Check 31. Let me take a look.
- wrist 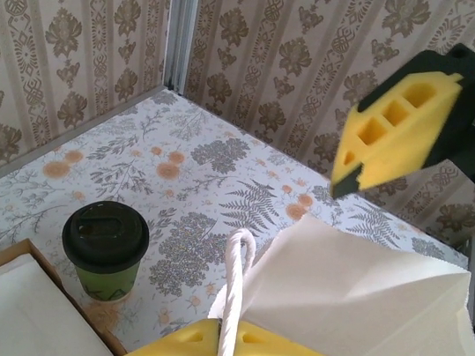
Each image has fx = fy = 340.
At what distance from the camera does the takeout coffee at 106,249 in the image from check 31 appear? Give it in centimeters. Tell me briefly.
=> 33.8 cm or so.
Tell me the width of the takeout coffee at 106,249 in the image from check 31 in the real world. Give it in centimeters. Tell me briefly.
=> 8.2 cm, roughly.
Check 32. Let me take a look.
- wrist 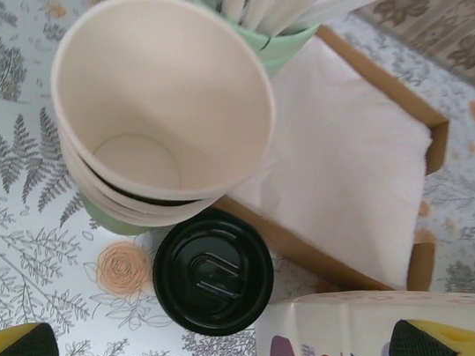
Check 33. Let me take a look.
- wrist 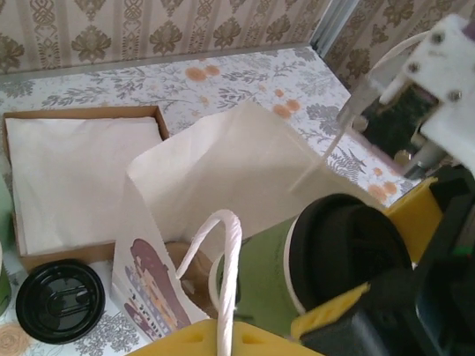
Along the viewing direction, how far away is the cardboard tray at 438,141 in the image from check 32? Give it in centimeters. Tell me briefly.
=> Estimated at 35.8 cm.
